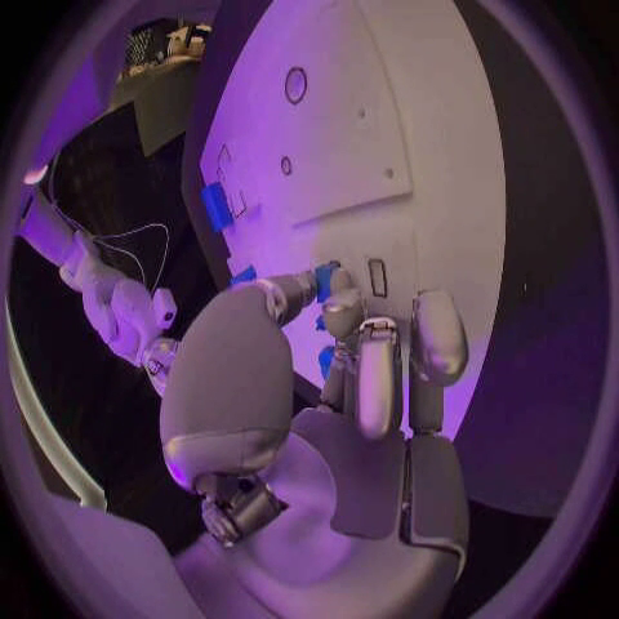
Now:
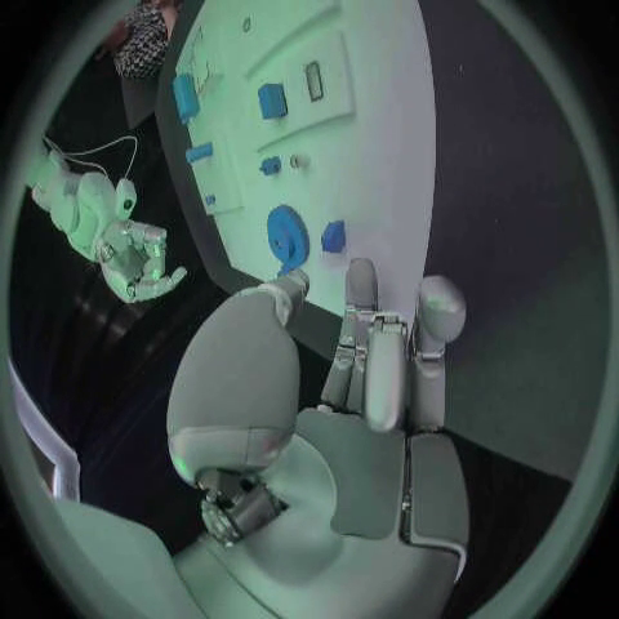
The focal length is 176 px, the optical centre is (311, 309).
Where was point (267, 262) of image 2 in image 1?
[314, 372]
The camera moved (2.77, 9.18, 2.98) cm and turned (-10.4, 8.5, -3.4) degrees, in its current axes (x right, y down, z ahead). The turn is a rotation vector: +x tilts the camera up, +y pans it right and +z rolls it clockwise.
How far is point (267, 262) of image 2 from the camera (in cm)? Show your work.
Same point in image 1: (314, 372)
Lens distortion: too large to triangulate
Estimated depth ~ 27.3 cm
